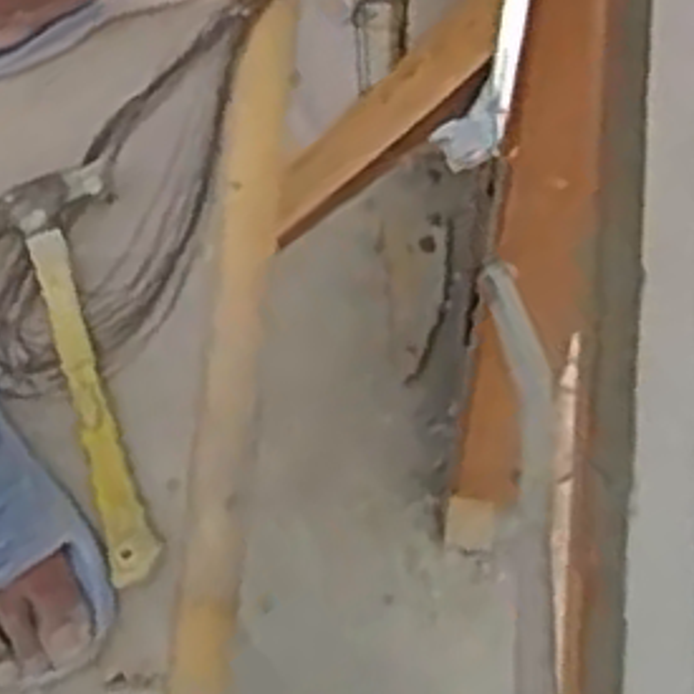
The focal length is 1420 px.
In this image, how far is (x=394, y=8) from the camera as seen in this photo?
2.645 m

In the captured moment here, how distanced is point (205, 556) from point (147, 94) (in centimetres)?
33.4

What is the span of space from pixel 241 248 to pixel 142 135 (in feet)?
0.355

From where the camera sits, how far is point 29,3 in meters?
0.961

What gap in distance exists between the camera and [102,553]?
0.829 m

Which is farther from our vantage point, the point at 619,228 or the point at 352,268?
the point at 352,268

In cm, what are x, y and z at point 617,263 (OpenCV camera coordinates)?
(10.2, -3.2, 54.4)

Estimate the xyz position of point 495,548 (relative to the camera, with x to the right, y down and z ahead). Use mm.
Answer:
(253, 344, 2472)

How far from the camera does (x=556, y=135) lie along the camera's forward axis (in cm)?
152.9

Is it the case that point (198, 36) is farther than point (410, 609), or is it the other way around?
point (410, 609)

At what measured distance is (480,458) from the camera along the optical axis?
243.3cm

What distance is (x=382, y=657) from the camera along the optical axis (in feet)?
8.279

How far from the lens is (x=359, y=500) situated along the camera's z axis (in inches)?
104.73

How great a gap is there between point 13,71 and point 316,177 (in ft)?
1.733

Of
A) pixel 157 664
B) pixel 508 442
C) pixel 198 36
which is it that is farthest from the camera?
pixel 508 442

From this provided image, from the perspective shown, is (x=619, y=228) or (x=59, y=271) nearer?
(x=619, y=228)

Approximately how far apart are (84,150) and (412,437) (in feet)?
5.591

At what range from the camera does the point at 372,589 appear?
257.9 cm

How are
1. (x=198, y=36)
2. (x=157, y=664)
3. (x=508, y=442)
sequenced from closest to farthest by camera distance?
(x=157, y=664) < (x=198, y=36) < (x=508, y=442)

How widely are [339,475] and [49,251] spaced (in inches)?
71.69

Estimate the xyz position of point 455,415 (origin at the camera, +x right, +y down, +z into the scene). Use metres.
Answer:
(0.195, 0.122, 2.594)

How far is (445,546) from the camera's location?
2537mm

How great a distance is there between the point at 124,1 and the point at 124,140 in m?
0.106
